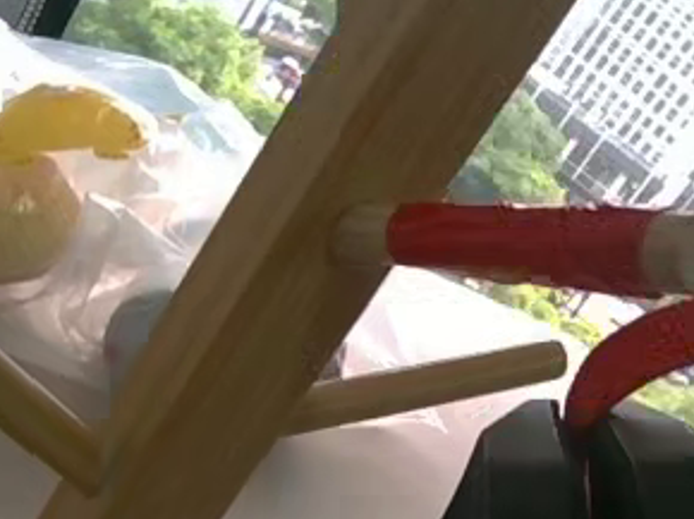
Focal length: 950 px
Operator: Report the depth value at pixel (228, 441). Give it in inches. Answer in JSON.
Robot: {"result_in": 6.4}
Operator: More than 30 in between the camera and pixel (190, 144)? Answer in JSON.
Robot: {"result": false}
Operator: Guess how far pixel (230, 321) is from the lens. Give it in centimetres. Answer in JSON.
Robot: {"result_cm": 15.4}
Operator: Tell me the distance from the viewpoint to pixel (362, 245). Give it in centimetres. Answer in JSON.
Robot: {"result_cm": 14.4}
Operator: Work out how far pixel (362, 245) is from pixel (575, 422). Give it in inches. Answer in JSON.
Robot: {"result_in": 2.5}
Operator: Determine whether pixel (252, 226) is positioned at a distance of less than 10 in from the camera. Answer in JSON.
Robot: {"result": true}
